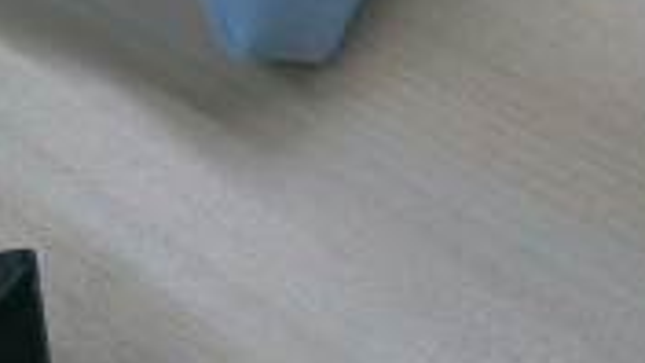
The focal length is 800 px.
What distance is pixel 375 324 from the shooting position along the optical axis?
0.102 meters

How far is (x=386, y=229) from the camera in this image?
0.108 m

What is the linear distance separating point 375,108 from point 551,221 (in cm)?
3.0

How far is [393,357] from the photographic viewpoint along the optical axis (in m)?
0.100

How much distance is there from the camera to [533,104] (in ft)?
0.384

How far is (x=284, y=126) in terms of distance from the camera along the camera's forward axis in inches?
4.60

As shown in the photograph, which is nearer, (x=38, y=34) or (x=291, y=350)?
(x=291, y=350)

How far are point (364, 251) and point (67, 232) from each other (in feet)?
0.133

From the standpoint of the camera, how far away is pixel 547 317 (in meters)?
0.102

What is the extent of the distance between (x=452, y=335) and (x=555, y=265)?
0.056 ft

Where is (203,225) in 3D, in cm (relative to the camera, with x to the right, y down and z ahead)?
(-1.6, 0.6, 11.0)

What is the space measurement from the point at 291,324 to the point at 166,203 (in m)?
0.025

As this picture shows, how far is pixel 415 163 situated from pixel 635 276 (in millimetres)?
34

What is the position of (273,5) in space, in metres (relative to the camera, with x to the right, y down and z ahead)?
(-0.006, -0.022, 0.101)

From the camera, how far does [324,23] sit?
107 millimetres

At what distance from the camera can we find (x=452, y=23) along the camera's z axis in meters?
0.125

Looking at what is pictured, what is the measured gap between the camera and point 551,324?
0.101 meters

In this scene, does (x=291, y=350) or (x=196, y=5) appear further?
(x=196, y=5)

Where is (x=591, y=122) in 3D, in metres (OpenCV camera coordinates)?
(0.039, -0.008, 0.115)

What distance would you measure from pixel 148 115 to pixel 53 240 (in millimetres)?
23
